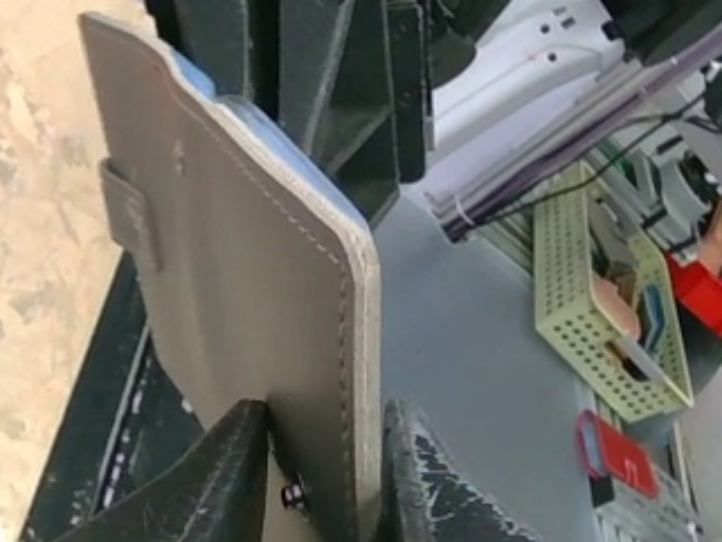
Quick one: the point at (x=518, y=378) or the point at (x=95, y=311), which is farther out from the camera?
point at (x=518, y=378)

Which object has the greater depth, the point at (x=457, y=534) or the point at (x=192, y=32)?
point at (x=192, y=32)

which one is more distant the point at (x=473, y=304) or the point at (x=1, y=73)
point at (x=473, y=304)

What's the range from the camera to the point at (x=21, y=30) (centimetres)?
66.4

How far apart are the point at (x=95, y=311) and the point at (x=457, y=534) in real space, point to point (centimetres)?
52.3

